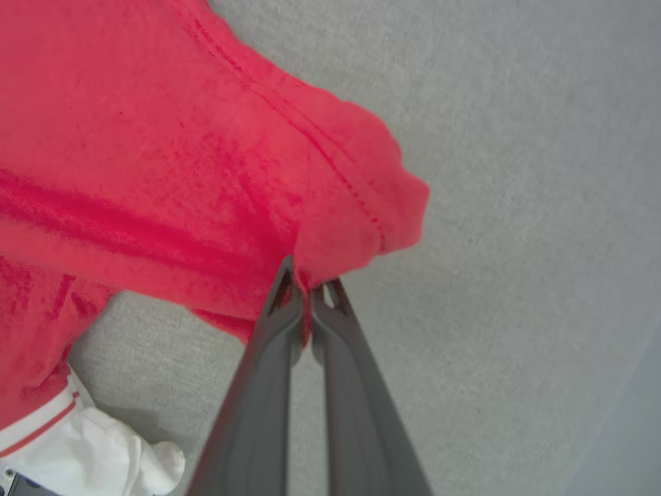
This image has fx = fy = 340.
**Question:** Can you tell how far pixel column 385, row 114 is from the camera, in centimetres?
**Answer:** 19.2 cm

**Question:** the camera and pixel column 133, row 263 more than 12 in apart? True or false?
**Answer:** False

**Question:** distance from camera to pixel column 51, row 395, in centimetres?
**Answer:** 16.7 cm

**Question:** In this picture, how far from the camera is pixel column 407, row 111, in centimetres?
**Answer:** 19.5 cm

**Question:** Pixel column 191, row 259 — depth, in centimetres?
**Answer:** 17.5 cm

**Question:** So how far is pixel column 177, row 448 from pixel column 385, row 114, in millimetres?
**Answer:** 236 mm

